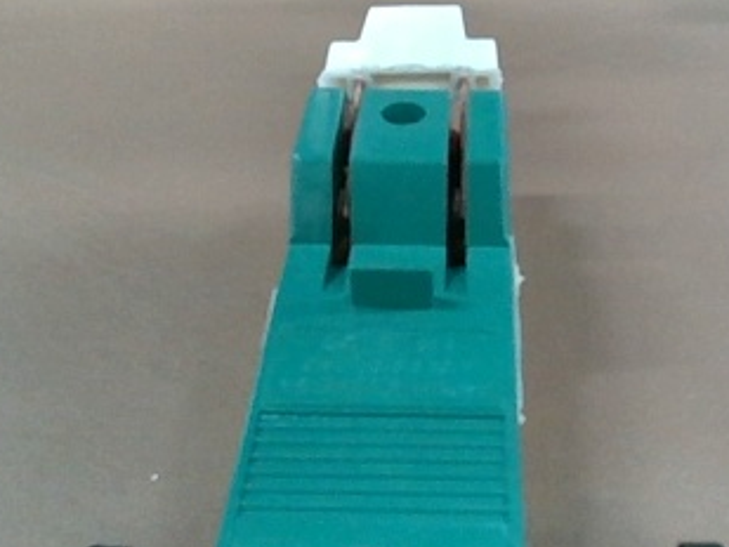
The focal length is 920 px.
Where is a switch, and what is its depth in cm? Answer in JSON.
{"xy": [388, 383], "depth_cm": 14.6}
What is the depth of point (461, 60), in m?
0.20
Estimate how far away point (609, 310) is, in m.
0.21
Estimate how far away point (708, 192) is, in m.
0.24
